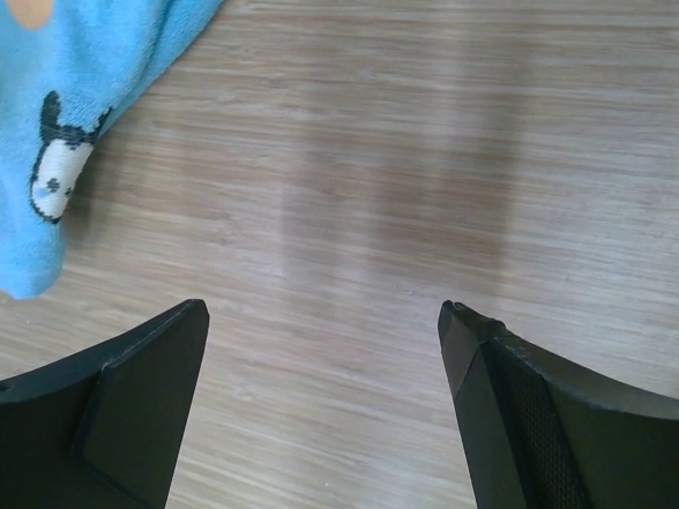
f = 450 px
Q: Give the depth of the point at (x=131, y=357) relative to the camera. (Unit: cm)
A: 9 cm
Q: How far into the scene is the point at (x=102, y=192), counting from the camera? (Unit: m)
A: 0.23 m
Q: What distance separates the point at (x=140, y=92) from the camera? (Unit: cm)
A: 20 cm
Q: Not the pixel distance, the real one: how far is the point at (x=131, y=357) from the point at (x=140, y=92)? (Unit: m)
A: 0.15 m
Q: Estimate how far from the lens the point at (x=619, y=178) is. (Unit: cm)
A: 16 cm
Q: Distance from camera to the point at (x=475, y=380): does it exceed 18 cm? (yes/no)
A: No
